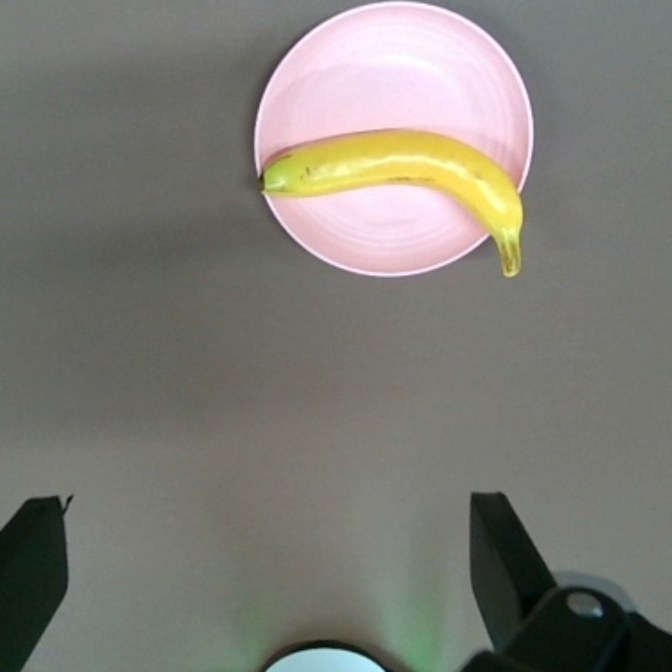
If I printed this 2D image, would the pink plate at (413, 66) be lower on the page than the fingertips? no
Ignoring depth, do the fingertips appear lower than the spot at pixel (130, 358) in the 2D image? yes
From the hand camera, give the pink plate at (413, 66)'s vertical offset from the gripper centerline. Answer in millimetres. 156 mm up
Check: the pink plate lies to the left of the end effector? no
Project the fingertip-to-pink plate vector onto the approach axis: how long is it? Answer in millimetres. around 343 mm
